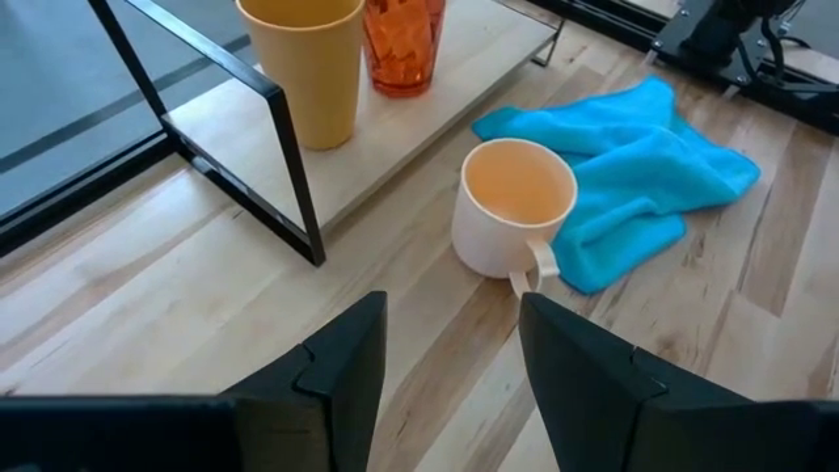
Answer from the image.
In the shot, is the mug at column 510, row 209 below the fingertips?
No
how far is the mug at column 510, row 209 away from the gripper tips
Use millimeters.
Around 286 mm
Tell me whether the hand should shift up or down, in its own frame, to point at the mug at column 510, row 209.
Down
